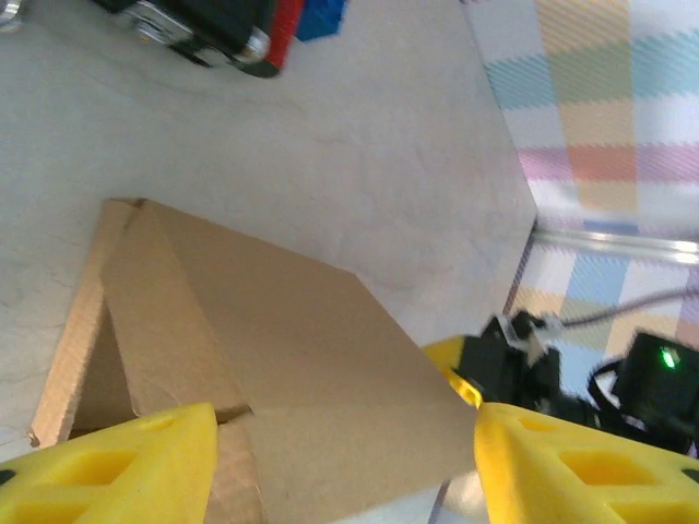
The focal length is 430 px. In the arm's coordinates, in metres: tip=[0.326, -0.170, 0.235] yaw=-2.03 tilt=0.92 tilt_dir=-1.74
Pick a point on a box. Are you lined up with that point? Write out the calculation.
Box: at (341, 420)
Where the gripper would land if lowered vertically: (25, 275)
Gap right in the image ≈ 0.056 m
Gap up in the image ≈ -0.046 m
Image right, in the arm's axes = (cos(yaw), sin(yaw)) = (cos(-2.03), sin(-2.03)) = (-0.443, -0.896)
Image up, in the arm's axes = (-sin(yaw), cos(yaw)) = (0.896, -0.443)
Move = gap right × image right + gap up × image up = 0.056 × (-0.443, -0.896) + (-0.046) × (0.896, -0.443) = (-0.066, -0.030) m
Goal = tip + move = (0.326, -0.170) + (-0.066, -0.030) = (0.260, -0.200) m
Distance to move = √((-0.066)² + (-0.030)²) = 0.072 m
Lined up (within 0.02 m)? 0.072 ≥ 0.02, so no
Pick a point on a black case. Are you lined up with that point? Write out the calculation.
Black case: at (210, 32)
Where the gripper would land if lowered vertically: (25, 275)
Gap right in the image ≈ 0.080 m
Gap up in the image ≈ 0.123 m
Image right, in the arm's axes = (cos(yaw), sin(yaw)) = (cos(-2.03), sin(-2.03)) = (-0.443, -0.896)
Image up, in the arm's axes = (-sin(yaw), cos(yaw)) = (0.896, -0.443)
Move = gap right × image right + gap up × image up = 0.080 × (-0.443, -0.896) + 0.123 × (0.896, -0.443) = (0.075, -0.126) m
Goal = tip + move = (0.326, -0.170) + (0.075, -0.126) = (0.401, -0.296) m
Distance to move = √(0.075² + (-0.126)²) = 0.147 m
Lined up (within 0.02 m)? 0.147 ≥ 0.02, so no
